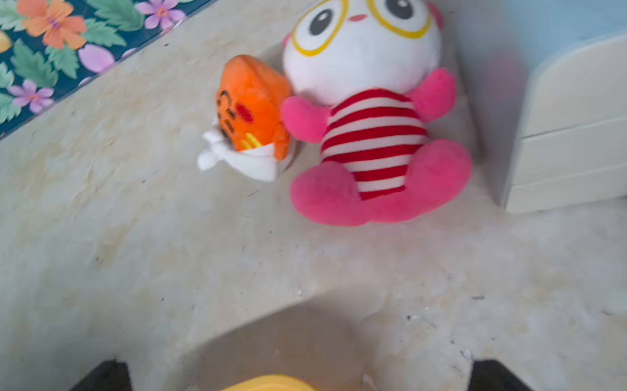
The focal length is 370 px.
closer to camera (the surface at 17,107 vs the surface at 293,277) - the surface at 293,277
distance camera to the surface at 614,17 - 12 cm
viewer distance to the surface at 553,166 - 20 cm
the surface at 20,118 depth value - 54 cm
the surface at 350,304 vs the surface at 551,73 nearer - the surface at 551,73
